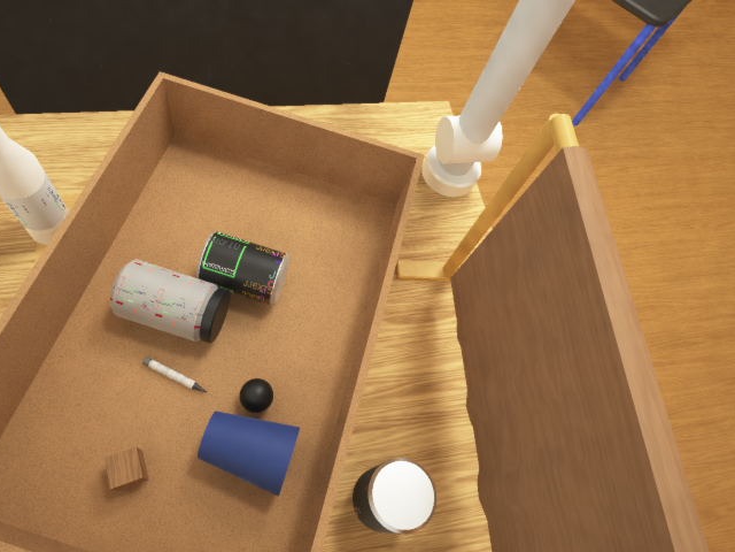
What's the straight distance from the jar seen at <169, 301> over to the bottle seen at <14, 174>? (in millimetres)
229 mm
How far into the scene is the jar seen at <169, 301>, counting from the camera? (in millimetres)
607 mm
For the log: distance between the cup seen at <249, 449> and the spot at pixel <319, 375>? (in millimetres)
154 mm
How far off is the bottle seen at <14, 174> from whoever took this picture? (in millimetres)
561 mm
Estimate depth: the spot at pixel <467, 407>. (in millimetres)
631 mm
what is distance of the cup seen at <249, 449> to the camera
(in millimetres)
553 mm
